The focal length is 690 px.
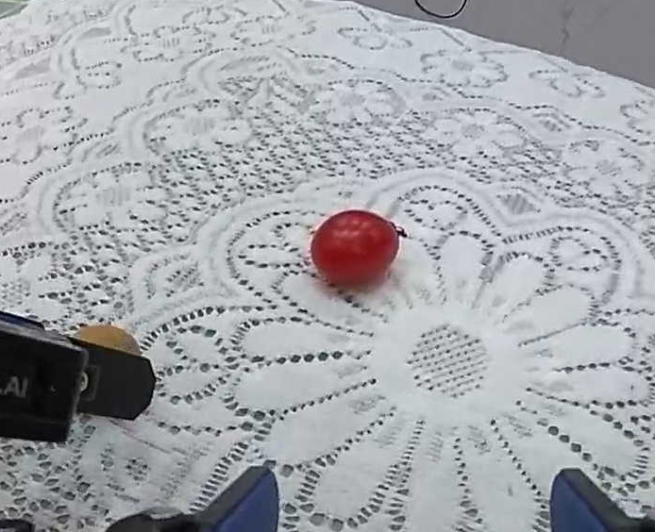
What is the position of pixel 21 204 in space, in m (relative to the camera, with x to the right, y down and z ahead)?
(-0.148, -0.031, 0.319)

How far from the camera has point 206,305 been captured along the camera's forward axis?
272 mm

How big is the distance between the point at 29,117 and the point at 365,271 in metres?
0.245

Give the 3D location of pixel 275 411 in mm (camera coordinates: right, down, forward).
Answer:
(-18, 48, 234)

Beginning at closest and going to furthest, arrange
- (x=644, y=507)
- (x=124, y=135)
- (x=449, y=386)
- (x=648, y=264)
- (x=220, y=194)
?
(x=644, y=507)
(x=449, y=386)
(x=648, y=264)
(x=220, y=194)
(x=124, y=135)

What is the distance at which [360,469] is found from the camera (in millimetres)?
217

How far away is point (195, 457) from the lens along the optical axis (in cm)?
21.9

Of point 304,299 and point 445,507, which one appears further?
point 304,299

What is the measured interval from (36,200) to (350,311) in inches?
6.53

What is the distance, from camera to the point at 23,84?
0.426 metres

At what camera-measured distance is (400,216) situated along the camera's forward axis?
32.1cm

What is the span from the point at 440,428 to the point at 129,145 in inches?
8.96

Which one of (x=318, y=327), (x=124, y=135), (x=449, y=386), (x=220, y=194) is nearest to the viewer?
(x=449, y=386)

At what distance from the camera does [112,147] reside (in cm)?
36.3

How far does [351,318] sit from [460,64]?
0.845 ft

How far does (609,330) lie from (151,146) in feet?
0.793

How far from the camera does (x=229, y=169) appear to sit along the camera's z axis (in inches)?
13.78

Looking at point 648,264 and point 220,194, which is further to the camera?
point 220,194

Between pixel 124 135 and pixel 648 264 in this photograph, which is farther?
pixel 124 135

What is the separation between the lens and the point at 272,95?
41.2 cm

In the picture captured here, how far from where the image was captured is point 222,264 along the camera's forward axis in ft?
0.955

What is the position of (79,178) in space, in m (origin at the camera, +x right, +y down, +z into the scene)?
(-0.125, -0.044, 0.339)

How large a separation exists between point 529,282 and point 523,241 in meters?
0.029
